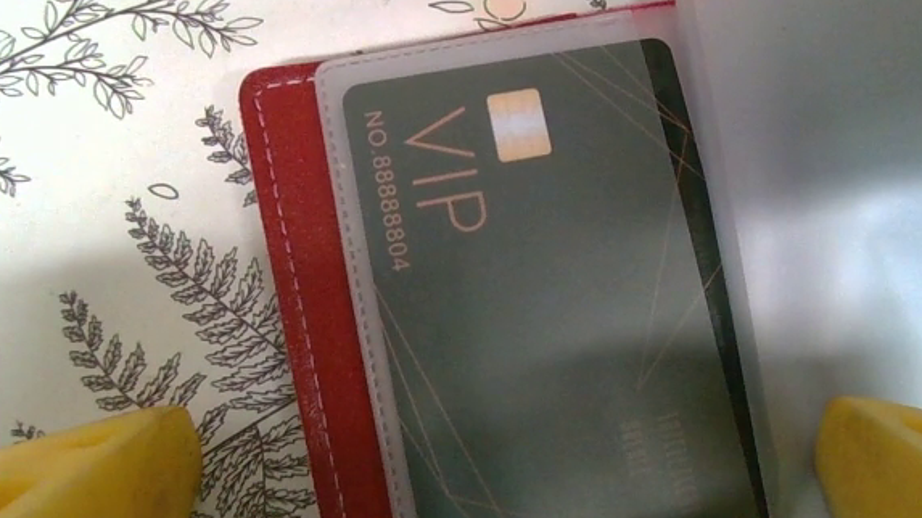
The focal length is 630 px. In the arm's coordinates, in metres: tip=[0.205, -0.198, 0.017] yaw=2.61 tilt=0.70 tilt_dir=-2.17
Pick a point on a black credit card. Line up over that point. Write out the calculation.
Black credit card: at (578, 449)
Going straight down, the gripper lands at: (508, 431)
Error right in the image ≈ 0.010 m
Error up in the image ≈ -0.002 m
Image right, in the arm's axes = (cos(yaw), sin(yaw)) = (cos(2.61), sin(2.61)) = (-0.862, 0.507)
Image up, in the arm's axes = (-sin(yaw), cos(yaw)) = (-0.507, -0.862)
Move = error right × image right + error up × image up = 0.010 × (-0.862, 0.507) + (-0.002) × (-0.507, -0.862) = (-0.008, 0.007) m
New position = tip + move = (0.205, -0.198) + (-0.008, 0.007) = (0.197, -0.191) m
Distance to move = √((-0.008)² + 0.007²) = 0.011 m
Lined up already (within 0.02 m)? 0.011 < 0.02, so yes
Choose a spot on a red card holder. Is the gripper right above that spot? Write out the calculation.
Red card holder: at (277, 95)
Going straight down, the gripper lands at: (508, 431)
Error right in the image ≈ -0.036 m
Error up in the image ≈ 0.052 m
Image right, in the arm's axes = (cos(yaw), sin(yaw)) = (cos(2.61), sin(2.61)) = (-0.862, 0.507)
Image up, in the arm's axes = (-sin(yaw), cos(yaw)) = (-0.507, -0.862)
Move = error right × image right + error up × image up = -0.036 × (-0.862, 0.507) + 0.052 × (-0.507, -0.862) = (0.005, -0.063) m
New position = tip + move = (0.205, -0.198) + (0.005, -0.063) = (0.210, -0.261) m
Distance to move = √(0.005² + (-0.063)²) = 0.063 m
Lined up (within 0.02 m)? 0.063 ≥ 0.02, so no
